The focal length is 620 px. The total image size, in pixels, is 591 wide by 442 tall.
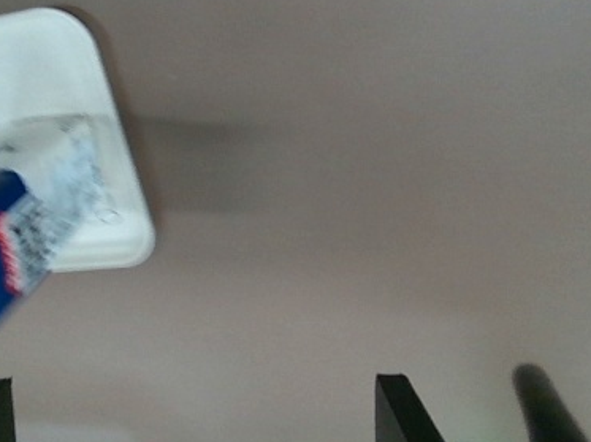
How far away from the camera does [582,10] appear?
0.38 metres

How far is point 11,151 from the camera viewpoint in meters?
0.39

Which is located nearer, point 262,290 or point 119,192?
point 119,192

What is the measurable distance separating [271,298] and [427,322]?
0.423ft

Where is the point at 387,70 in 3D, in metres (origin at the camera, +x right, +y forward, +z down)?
(0.062, 0.415, -0.102)

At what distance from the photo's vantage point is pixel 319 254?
0.50 meters

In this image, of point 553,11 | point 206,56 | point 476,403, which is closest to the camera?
point 553,11

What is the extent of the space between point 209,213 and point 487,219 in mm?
211

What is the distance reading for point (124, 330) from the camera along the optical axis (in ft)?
1.88

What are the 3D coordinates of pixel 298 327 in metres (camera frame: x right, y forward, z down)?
(0.002, 0.545, 0.091)

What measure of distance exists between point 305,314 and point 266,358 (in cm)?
6.5

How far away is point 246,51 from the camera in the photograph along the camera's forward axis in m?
0.42

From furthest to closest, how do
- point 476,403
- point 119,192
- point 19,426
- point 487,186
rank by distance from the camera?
point 19,426 > point 476,403 > point 119,192 > point 487,186

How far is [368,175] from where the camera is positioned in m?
0.46

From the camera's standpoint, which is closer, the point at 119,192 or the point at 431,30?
the point at 431,30

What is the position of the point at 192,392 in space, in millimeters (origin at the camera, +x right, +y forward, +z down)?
(-101, 604, 165)

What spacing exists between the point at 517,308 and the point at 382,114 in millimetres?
196

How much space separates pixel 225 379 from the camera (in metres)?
0.59

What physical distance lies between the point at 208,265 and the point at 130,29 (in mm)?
206

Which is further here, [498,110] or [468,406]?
[468,406]

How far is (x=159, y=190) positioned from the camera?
485mm

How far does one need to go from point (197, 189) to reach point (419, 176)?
16.9 cm

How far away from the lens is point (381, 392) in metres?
0.15
